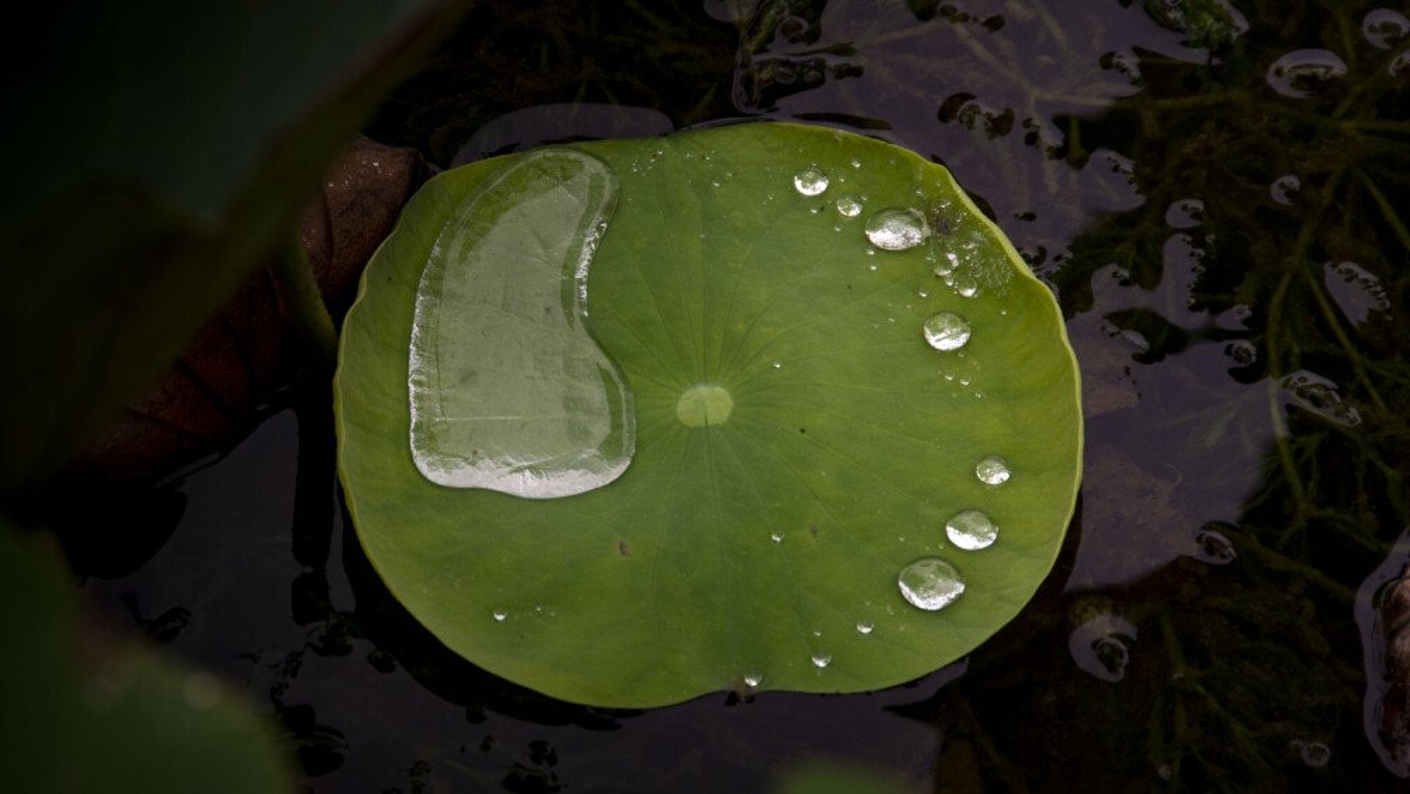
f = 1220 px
Ignore everything else; how wide is the curved water film seen at (518, 340)? Round it.
0.05 m.

I'm wondering whether the green lily pad seen at (719, 412) is less wide than 0.09 m. Yes or no?
No.

Let me know the length of the curved water film seen at (518, 340). Round it.
0.09 m.

I'd like to know the distance between the green lily pad seen at (719, 412) and the curved water film seen at (518, 340). Round it.
0.06 m.

How much distance separates the camera from the curved water film seen at (518, 340)? Round it.
0.31 m.

